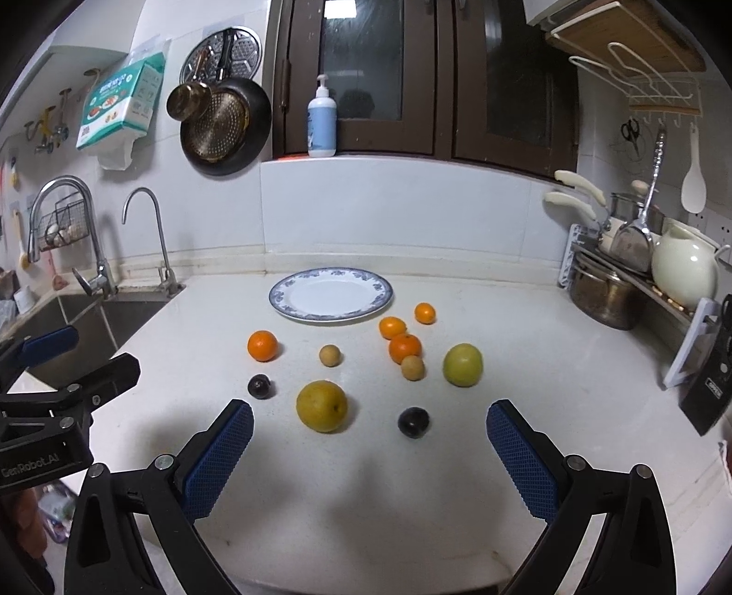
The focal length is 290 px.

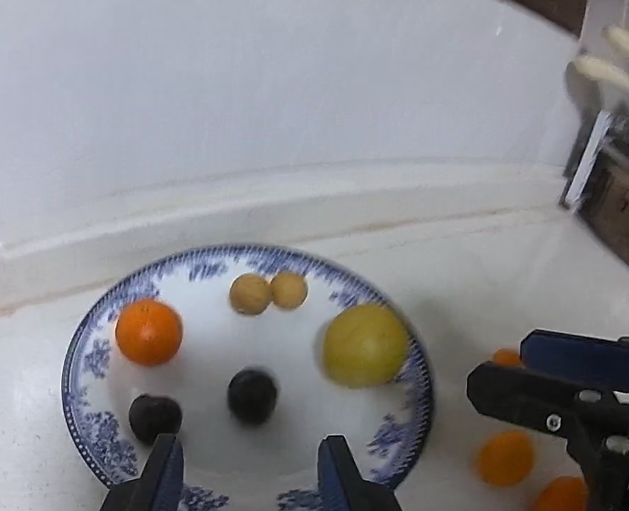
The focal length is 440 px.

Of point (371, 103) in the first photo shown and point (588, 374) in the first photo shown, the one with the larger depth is point (371, 103) in the first photo shown.
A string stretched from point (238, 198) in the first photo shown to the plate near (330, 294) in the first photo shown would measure 307 mm.
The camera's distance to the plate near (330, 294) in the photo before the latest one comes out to 516 mm.
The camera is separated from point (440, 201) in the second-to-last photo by 556 mm.
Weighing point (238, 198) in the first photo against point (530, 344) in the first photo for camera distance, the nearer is point (530, 344) in the first photo.
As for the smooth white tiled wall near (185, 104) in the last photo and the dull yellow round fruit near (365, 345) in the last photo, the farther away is the smooth white tiled wall.
